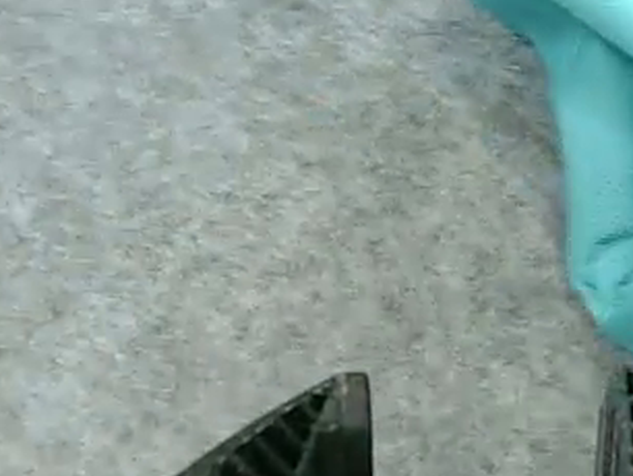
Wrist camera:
point x=149, y=129 or point x=511, y=466 farther away = point x=149, y=129
point x=557, y=154 camera distance (centimeters) = 20
point x=160, y=247 depth (centimeters) = 22
point x=9, y=5/point x=507, y=205 farther from lens = point x=9, y=5
